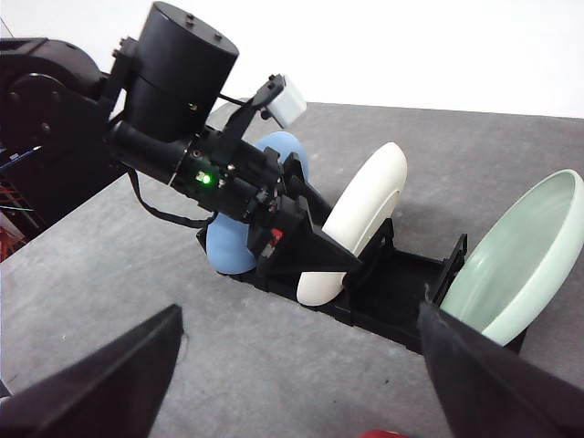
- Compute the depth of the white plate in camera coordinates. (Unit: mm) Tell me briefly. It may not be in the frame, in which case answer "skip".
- The depth at the white plate is 371 mm.
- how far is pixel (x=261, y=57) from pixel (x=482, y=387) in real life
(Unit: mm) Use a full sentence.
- In the real scene, pixel (x=482, y=387) and pixel (x=261, y=57) are separated by 988 mm, point to point.
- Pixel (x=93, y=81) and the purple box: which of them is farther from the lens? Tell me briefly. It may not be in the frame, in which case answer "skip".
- skip
